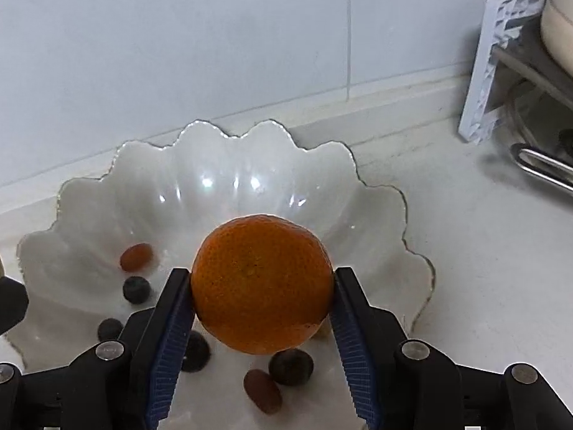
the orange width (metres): 0.041
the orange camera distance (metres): 0.102
